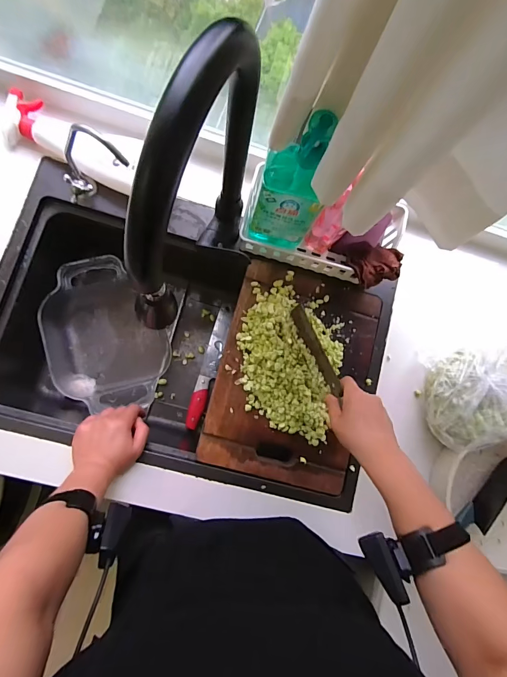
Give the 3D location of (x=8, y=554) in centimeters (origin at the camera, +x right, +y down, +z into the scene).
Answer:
(-21.9, 19.3, 31.2)

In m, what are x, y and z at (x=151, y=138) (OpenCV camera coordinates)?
(-0.060, -0.118, 0.207)

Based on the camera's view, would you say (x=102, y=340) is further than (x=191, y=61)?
Yes

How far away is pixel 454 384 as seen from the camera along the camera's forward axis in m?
0.595

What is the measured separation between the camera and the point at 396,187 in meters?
0.338

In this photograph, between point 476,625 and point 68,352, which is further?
point 68,352

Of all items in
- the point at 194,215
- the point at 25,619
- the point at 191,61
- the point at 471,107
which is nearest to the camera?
the point at 191,61

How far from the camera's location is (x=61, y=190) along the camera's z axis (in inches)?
25.17

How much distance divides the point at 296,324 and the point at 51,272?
0.474 meters

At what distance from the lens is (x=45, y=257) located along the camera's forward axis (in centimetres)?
64.4

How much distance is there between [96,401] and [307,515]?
0.446 m

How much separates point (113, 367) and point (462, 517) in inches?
28.00

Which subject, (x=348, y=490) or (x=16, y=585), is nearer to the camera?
(x=16, y=585)

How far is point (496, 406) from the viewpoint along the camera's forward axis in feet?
1.932

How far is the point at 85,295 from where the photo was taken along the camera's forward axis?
781mm

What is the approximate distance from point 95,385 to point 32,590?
0.506 meters

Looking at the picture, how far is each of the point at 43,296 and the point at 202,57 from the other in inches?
23.01

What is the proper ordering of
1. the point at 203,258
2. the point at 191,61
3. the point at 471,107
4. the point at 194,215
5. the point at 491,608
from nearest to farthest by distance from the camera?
the point at 191,61 < the point at 471,107 < the point at 491,608 < the point at 194,215 < the point at 203,258

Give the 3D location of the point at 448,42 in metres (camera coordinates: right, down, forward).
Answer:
(0.125, -0.190, 0.224)

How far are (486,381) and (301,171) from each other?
1.493 feet

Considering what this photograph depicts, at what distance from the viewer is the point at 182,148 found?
8.50 inches

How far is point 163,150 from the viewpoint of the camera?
0.212 meters

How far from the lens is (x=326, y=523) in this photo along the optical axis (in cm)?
61.5
